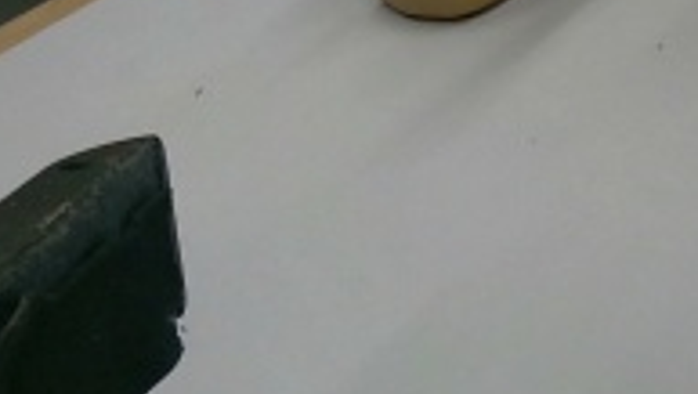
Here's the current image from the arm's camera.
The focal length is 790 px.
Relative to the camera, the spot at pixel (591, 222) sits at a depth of 20 cm.
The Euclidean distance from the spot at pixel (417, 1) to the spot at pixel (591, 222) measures 13 cm.
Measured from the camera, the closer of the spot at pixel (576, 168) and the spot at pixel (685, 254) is the spot at pixel (685, 254).
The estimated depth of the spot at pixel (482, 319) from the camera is 19 cm.
